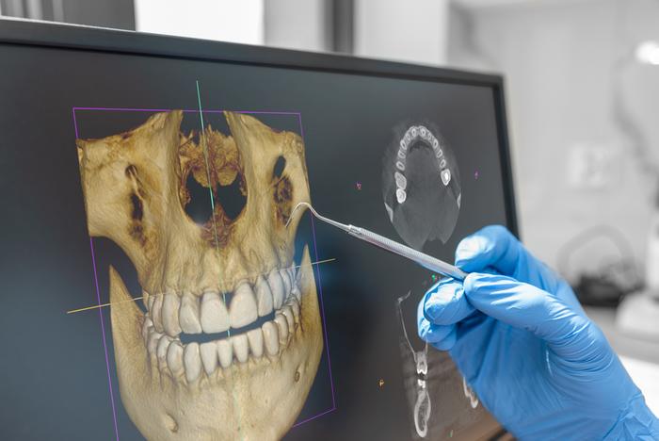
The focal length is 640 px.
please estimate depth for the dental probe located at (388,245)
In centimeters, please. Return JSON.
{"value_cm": 36.3}
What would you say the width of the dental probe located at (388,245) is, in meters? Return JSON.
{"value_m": 0.007}
